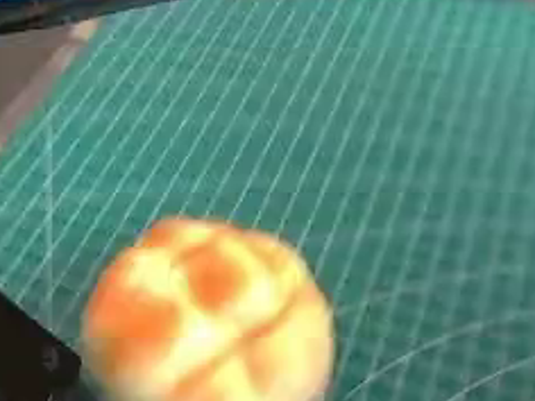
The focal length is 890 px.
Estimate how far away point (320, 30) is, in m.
0.418
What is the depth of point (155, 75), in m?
0.401
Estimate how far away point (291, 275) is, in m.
0.269
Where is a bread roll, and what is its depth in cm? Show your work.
Location: (207, 322)
Endpoints: (98, 283), (325, 397)
Size in pixels = sqrt((325 - 98)^2 + (397 - 283)^2) = 254 px
Real size ≈ 7.5 cm
Depth = focal length * real size / size in pixels = 890 * 7.5 / 254 = 26.3 cm
